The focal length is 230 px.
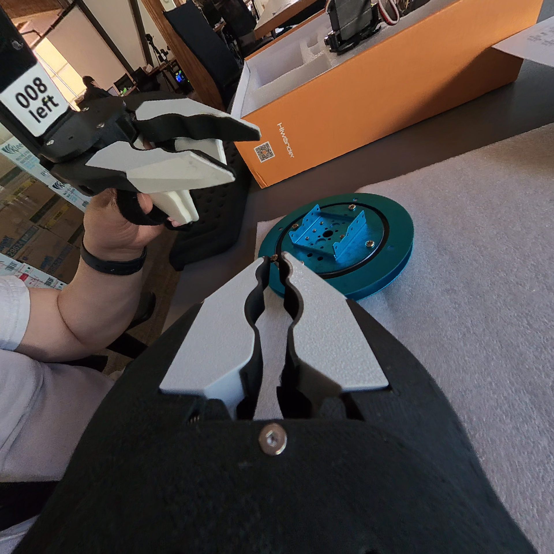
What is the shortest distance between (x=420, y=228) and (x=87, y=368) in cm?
47.1

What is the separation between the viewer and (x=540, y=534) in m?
0.085

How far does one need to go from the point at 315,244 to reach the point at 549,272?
13.4cm

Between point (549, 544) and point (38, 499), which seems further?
point (38, 499)

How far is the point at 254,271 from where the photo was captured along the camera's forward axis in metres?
0.115

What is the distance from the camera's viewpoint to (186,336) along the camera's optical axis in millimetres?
80

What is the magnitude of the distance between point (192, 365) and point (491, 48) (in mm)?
347

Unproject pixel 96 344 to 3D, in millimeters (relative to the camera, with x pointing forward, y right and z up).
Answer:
(366, -285, -106)

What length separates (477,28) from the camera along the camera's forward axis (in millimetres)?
198

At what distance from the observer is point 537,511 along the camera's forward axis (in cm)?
8.8

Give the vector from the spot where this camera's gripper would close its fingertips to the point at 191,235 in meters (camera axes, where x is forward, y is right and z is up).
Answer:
(0.136, -0.104, 0.038)

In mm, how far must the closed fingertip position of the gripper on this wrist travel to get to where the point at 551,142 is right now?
223

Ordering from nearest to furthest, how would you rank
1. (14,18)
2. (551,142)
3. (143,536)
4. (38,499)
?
(143,536) → (551,142) → (38,499) → (14,18)

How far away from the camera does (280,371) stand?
16.1cm

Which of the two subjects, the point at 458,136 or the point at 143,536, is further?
the point at 458,136

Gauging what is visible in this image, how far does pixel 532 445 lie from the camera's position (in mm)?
97

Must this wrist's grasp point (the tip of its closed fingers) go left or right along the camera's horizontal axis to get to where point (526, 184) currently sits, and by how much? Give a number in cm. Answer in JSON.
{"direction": "right", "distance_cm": 17.6}

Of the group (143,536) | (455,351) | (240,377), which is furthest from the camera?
(455,351)

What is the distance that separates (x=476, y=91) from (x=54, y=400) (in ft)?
1.844

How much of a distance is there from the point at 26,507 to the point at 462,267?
0.383m

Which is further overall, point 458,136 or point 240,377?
point 458,136

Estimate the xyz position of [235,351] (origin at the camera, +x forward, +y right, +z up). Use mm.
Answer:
(74, -13, -24)

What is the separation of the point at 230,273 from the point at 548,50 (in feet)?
1.041

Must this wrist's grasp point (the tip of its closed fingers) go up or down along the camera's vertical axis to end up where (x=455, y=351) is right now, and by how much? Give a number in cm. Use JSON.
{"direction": "down", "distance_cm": 5.3}

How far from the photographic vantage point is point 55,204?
204.7 cm

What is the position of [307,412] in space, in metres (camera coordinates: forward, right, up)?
(0.138, 0.018, -0.081)

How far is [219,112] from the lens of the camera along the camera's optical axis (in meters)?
0.146
